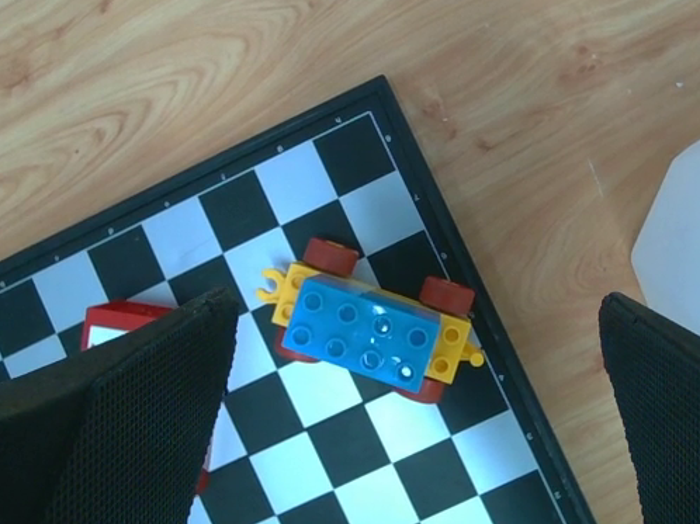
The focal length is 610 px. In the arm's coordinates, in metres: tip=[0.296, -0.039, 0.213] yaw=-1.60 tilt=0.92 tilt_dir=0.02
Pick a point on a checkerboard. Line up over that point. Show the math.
Checkerboard: at (356, 471)
Going straight down, the gripper lands at: (438, 275)
Gap right in the picture ≈ -0.044 m
Gap up in the picture ≈ -0.108 m
Picture right, in the arm's axes = (cos(yaw), sin(yaw)) = (cos(-1.60), sin(-1.60)) = (-0.029, -1.000)
Picture up, in the arm's axes = (-sin(yaw), cos(yaw)) = (1.000, -0.029)
Move = gap right × picture right + gap up × picture up = -0.044 × (-0.029, -1.000) + (-0.108) × (1.000, -0.029) = (-0.107, 0.047) m
New position = tip + move = (0.296, -0.039) + (-0.107, 0.047) = (0.189, 0.008) m
Distance to move = √((-0.107)² + 0.047²) = 0.117 m
Lined up before moving (within 0.02 m)? 0.117 ≥ 0.02, so no
